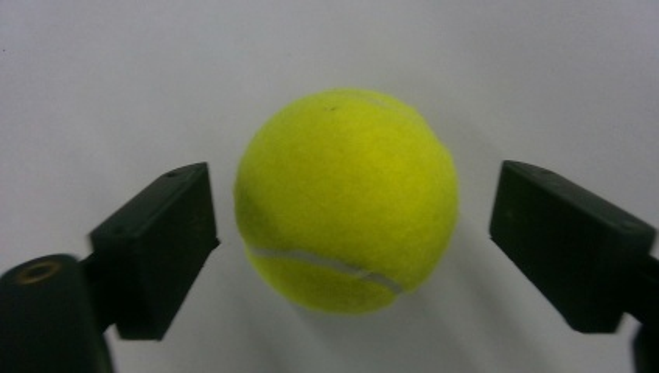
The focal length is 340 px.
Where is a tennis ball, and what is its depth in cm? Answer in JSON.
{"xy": [347, 185], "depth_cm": 7.5}
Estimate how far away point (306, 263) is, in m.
0.080
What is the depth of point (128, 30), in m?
0.156
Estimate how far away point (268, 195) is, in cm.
8.2
